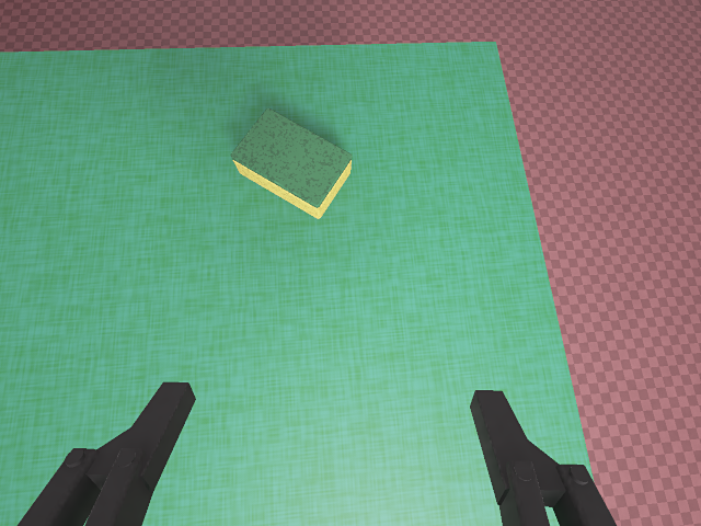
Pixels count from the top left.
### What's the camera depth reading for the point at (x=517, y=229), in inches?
13.2

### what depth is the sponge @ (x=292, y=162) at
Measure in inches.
12.0

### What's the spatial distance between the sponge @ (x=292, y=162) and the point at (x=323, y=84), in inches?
4.7

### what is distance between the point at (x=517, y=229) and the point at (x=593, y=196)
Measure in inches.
45.0

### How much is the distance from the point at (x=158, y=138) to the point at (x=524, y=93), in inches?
55.0

